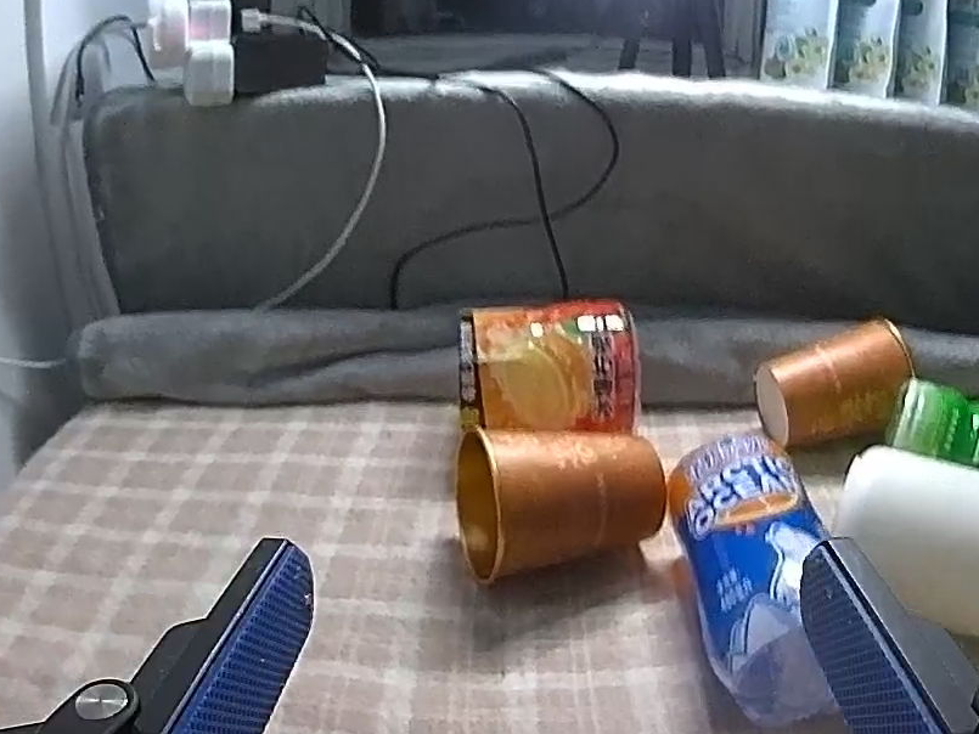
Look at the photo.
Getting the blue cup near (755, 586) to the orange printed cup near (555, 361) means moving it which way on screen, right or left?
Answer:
left
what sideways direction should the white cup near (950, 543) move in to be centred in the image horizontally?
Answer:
left
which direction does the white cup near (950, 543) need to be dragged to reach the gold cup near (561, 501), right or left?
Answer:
left
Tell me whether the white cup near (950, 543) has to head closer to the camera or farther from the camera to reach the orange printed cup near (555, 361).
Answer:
farther
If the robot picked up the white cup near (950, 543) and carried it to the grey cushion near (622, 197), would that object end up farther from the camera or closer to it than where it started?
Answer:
farther
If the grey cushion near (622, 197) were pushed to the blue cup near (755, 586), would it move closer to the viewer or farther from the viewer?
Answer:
closer
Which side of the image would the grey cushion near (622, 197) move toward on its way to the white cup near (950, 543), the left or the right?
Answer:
right
